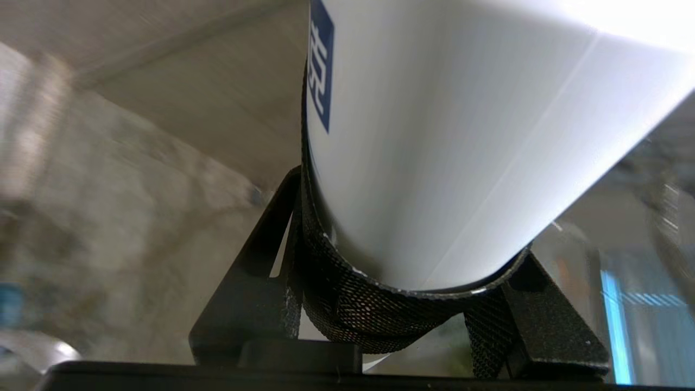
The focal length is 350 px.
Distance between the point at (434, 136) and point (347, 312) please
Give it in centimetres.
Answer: ~5.6 cm.
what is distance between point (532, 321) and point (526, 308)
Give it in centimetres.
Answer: ~0.4 cm.
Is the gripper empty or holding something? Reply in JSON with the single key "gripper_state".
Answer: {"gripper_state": "holding something"}
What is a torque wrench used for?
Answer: It is used to tighten a bolt or nut to a set amount of turning force.
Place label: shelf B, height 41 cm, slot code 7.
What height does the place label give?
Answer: The label gives a height of 41 cm.
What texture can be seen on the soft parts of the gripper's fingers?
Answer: They have a fine woven mesh texture.
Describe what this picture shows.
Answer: A black gripper holds a smooth white rounded object up close, with a blurry, cluttered background behind it.
